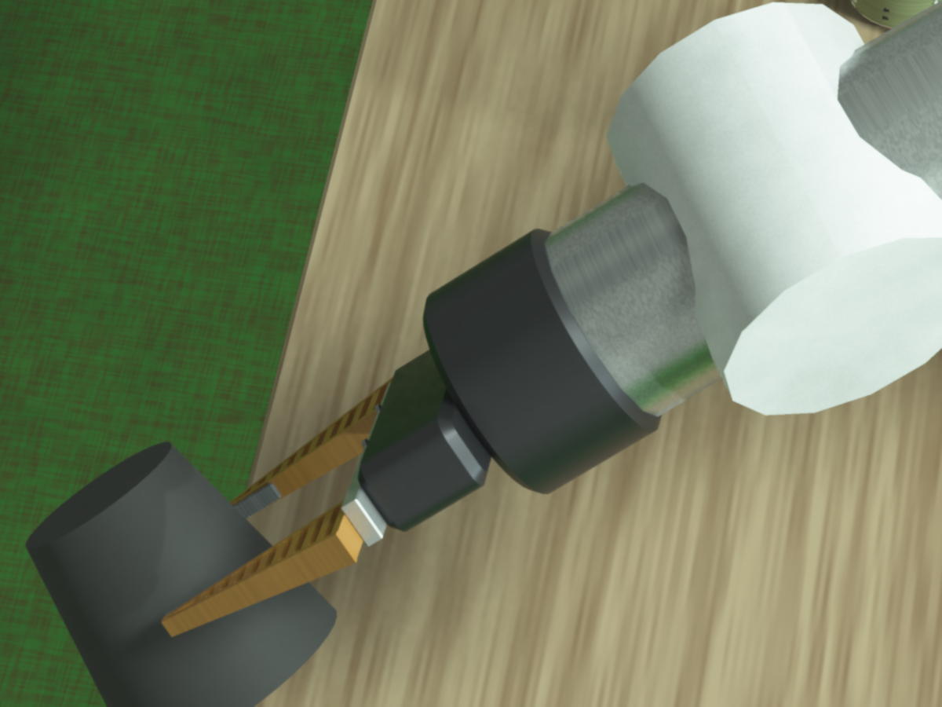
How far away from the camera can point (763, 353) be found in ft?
3.025

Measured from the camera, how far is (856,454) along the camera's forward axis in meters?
1.204

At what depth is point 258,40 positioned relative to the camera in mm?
2510

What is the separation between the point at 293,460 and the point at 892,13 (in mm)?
393

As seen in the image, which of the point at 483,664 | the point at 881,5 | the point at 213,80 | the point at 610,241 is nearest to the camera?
the point at 610,241

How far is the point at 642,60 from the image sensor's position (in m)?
1.310

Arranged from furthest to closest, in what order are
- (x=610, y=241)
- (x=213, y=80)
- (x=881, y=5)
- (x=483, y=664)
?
(x=213, y=80) → (x=881, y=5) → (x=483, y=664) → (x=610, y=241)

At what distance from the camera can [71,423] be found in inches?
91.12

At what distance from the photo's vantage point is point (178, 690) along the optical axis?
98.2cm

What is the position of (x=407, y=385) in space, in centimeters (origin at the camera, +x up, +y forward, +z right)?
(-1.0, 100.0, -2.0)

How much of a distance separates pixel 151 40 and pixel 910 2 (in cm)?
129.7

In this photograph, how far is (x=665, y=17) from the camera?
4.340 feet

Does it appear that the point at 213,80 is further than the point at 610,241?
Yes

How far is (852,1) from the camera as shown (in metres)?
1.318

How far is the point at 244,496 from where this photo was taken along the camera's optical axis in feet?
3.441

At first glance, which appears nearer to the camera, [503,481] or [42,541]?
[42,541]

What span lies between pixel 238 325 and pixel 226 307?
1.9 cm

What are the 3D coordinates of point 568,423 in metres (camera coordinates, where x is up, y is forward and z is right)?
(-0.021, 0.946, 0.030)

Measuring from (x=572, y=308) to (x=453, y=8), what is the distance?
41.1cm

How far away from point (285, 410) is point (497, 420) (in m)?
0.284

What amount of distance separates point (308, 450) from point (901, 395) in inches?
10.93

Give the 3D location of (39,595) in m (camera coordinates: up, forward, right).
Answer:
(-0.175, 2.235, -0.312)
